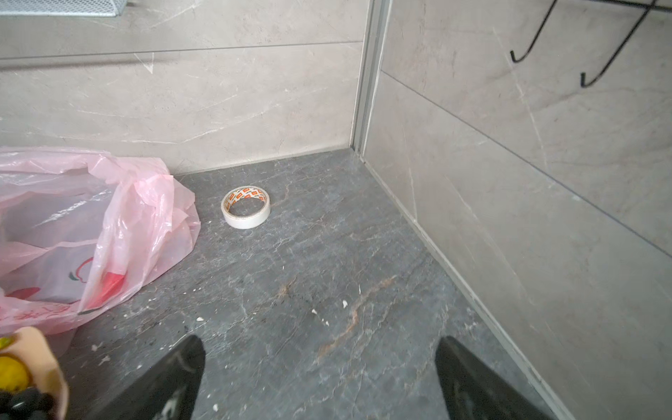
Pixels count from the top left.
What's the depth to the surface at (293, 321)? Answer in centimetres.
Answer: Its depth is about 33.7 cm.
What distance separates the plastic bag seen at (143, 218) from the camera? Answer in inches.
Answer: I'd say 12.0 in.
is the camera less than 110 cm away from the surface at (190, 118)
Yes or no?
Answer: yes
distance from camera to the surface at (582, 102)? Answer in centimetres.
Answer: Close to 27.3 cm.
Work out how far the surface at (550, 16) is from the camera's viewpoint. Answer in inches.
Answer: Around 11.1 in.
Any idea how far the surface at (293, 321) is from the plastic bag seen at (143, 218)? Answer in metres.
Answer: Somewhere around 0.245 m.
